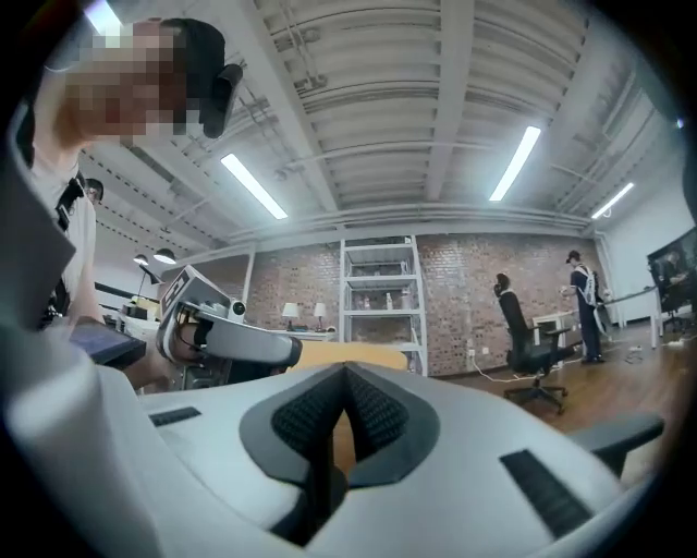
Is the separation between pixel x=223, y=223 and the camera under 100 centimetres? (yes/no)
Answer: No.
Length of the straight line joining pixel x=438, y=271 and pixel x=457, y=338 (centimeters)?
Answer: 104 centimetres.
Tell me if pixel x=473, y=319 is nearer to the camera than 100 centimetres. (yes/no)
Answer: No.
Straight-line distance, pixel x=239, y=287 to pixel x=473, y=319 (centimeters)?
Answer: 434 centimetres.
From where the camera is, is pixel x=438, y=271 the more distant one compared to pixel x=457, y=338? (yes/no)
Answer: Yes.
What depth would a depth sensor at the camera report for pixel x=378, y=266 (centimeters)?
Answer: 261 centimetres.
